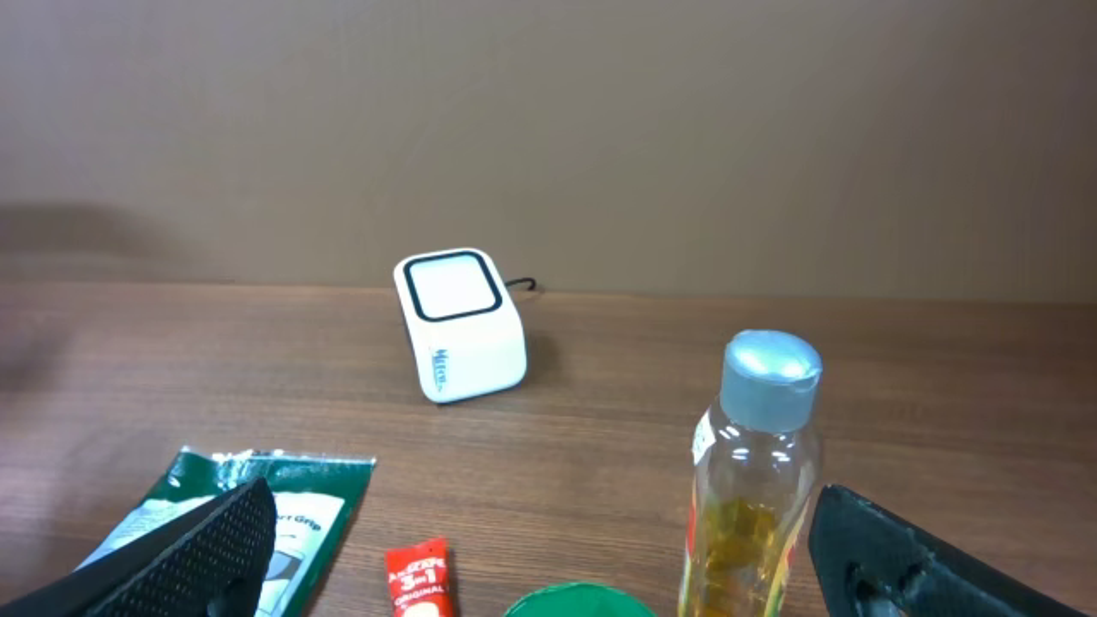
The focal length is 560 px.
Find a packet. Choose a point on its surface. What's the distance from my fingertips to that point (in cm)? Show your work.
Where the fingertips would meet: pixel (541, 511), depth ≈ 9.5 cm
Packet: pixel (417, 566), depth ≈ 29.4 cm
Ahead = object depth − fingertip depth = 29.4 − 9.5 = 19.9 cm
Right of the fingertips ≈ -6.6 cm
Down from the fingertips ≈ 10.3 cm
Total distance = √(ahead² + right² + down²) = √(19.9² + (-6.6)² + 10.3²) = 23.4 cm
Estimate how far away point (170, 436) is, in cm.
42.1
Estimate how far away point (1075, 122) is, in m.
0.499
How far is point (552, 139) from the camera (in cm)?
57.0
